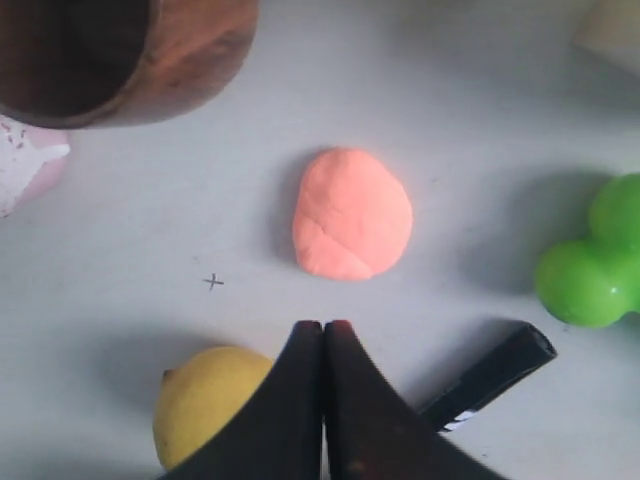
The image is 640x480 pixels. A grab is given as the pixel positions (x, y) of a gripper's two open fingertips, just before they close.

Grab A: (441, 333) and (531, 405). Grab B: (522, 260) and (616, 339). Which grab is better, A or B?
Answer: A

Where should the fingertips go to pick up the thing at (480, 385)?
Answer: [[449, 346], [511, 402]]

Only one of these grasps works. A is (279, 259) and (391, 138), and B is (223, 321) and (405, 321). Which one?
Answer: A

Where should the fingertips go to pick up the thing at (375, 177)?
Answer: [[273, 182], [433, 245]]

